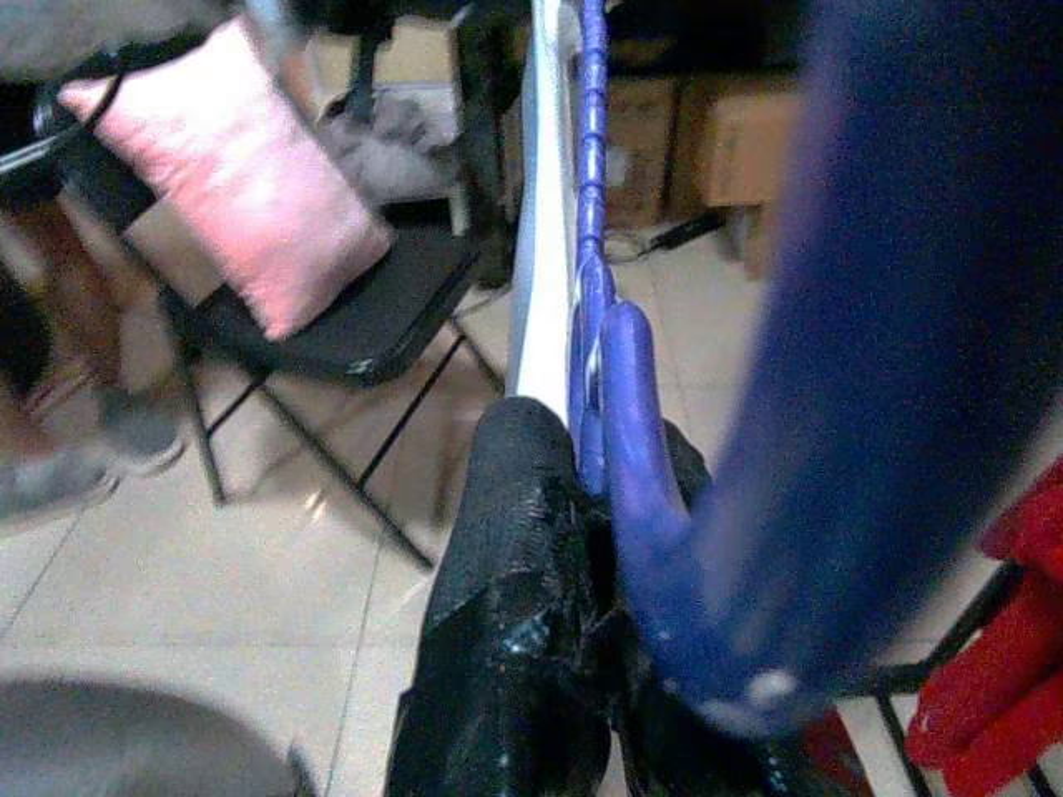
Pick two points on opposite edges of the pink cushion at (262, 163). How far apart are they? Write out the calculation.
True size ≈ 19.8 cm
Endpoints: (189, 225), (304, 128)
Apparent size = √((304 − 189)² + (225 − 128)²) = 150 px
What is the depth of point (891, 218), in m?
0.063
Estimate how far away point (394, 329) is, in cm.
89.9
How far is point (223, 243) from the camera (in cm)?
81.9
